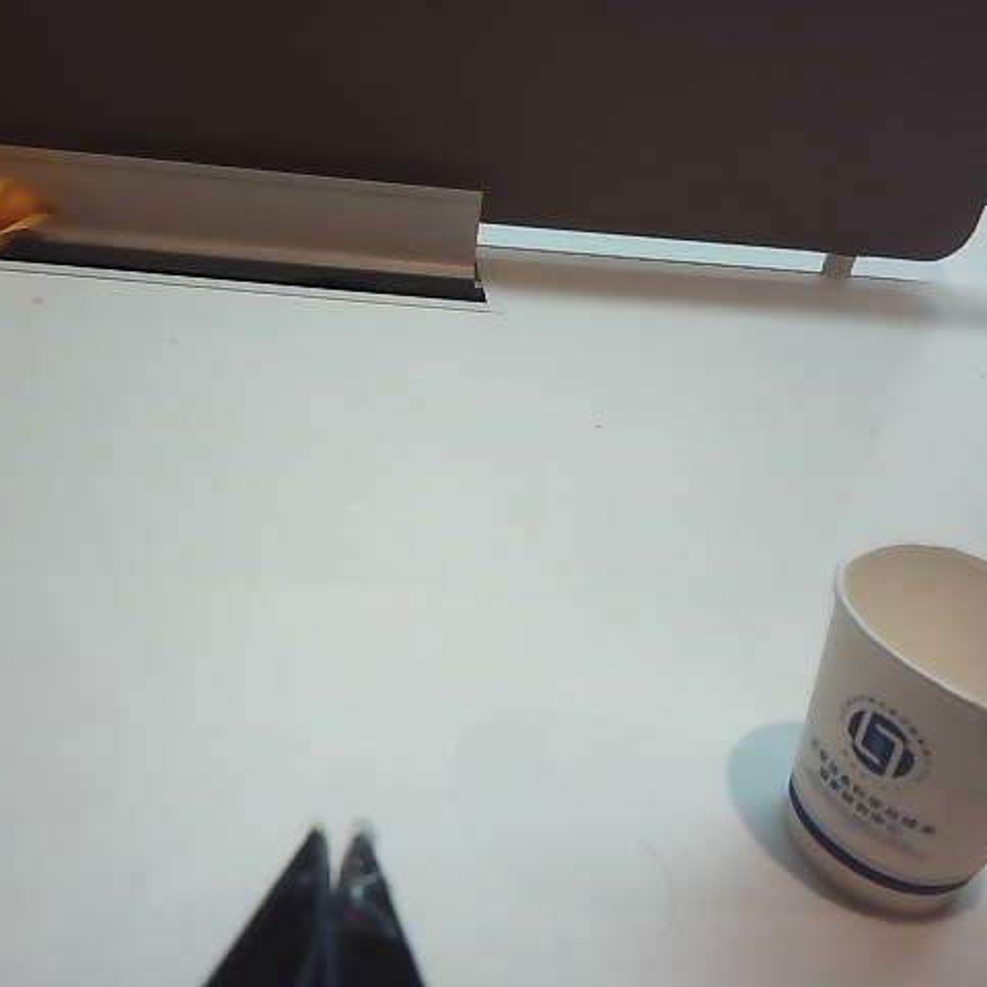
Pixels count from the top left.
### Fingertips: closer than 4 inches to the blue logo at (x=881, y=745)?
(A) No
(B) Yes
(A)

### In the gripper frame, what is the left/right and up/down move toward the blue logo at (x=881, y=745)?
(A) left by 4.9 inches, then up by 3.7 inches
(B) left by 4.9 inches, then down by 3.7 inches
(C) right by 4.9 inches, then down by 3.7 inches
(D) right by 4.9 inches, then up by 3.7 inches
(C)

